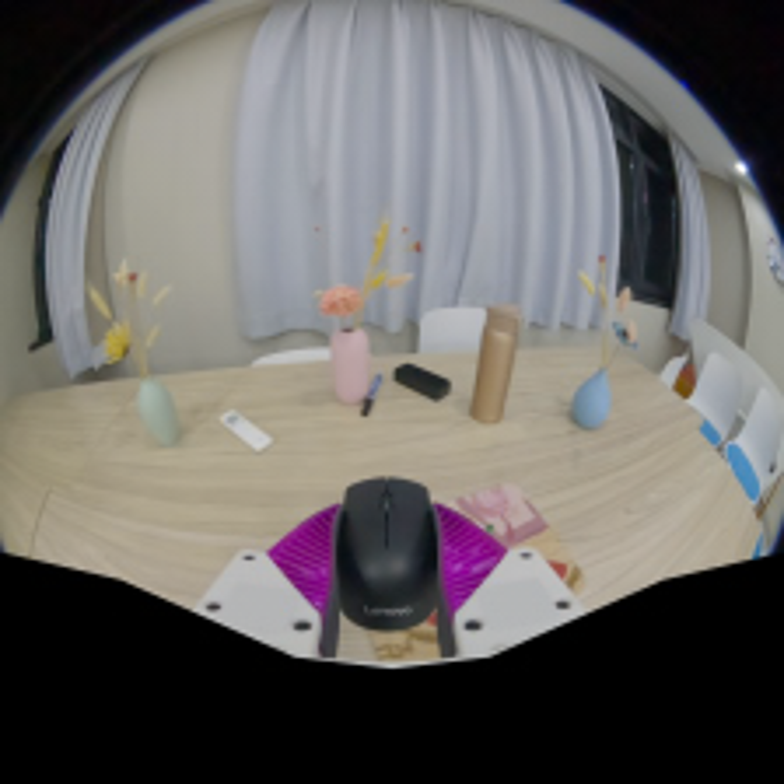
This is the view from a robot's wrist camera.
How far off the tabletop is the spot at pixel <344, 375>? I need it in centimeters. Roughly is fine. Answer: 7
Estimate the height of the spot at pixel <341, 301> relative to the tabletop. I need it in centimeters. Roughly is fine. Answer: 22
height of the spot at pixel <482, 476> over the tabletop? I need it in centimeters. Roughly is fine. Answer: 0
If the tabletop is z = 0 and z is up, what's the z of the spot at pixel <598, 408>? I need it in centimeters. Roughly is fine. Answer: 6
